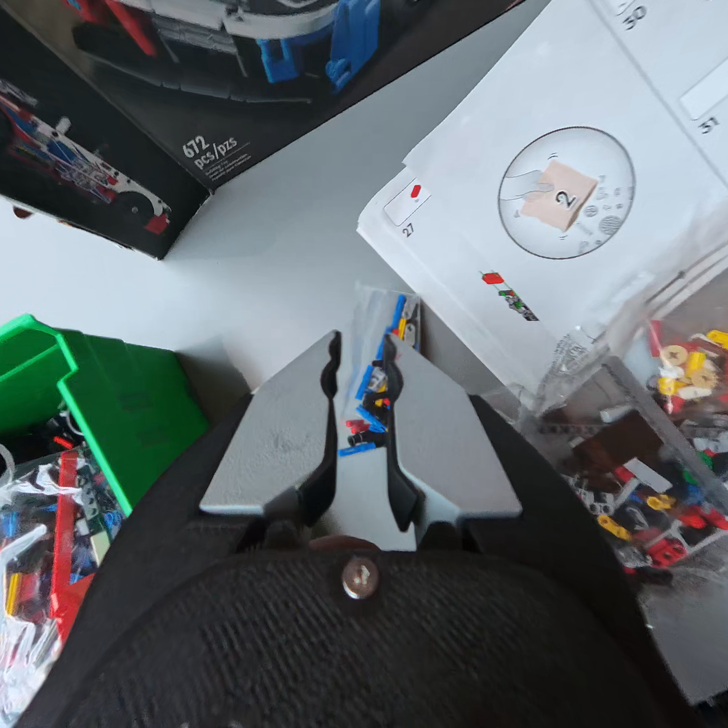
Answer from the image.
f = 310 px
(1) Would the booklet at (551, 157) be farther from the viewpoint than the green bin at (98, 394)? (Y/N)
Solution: Y.
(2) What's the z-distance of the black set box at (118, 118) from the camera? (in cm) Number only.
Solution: 15.9
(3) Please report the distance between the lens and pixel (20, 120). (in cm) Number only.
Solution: 13.3
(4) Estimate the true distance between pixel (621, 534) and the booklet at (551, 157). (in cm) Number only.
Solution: 25.7
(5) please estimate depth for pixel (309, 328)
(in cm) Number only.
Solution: 23.5
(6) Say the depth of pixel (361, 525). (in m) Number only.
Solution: 0.235
